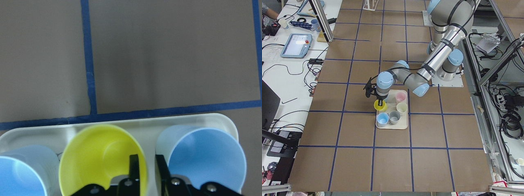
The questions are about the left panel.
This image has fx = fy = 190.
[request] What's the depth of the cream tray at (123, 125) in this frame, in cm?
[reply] About 24.2 cm from the camera.
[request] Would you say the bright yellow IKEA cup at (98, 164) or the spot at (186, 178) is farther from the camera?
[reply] My answer is the bright yellow IKEA cup at (98, 164).
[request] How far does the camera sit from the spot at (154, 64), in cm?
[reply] Approximately 24.9 cm.
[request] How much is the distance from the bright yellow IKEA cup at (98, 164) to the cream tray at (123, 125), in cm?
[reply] The distance is about 5.7 cm.
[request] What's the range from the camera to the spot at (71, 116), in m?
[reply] The camera is 0.236 m from the spot at (71, 116).
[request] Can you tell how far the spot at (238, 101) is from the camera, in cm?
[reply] Estimated at 26.5 cm.
